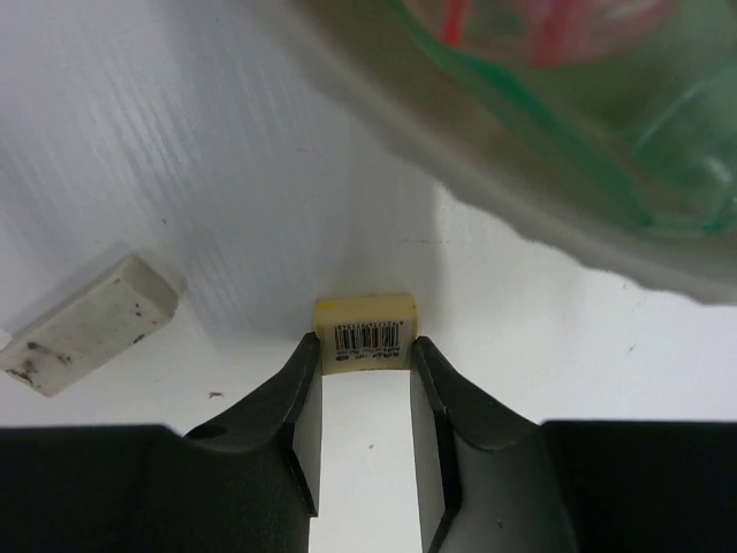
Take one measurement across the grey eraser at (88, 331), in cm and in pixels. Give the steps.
Real size ≈ 2.1 cm
Opposite edges: (67, 300), (108, 360)
Apparent size = sqrt((108 - 67)^2 + (360 - 300)^2) = 73 px
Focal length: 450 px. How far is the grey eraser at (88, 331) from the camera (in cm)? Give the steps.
Distance from the camera = focal length * real size / apparent size = 450 * 2.1 / 73 = 12.9 cm
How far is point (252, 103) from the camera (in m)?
0.112
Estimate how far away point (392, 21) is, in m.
0.105
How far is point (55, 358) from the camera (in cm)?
13.5
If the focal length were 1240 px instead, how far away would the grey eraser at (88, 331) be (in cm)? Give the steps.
Distance from the camera = focal length * real size / apparent size = 1240 * 2.1 / 73 = 35.7 cm
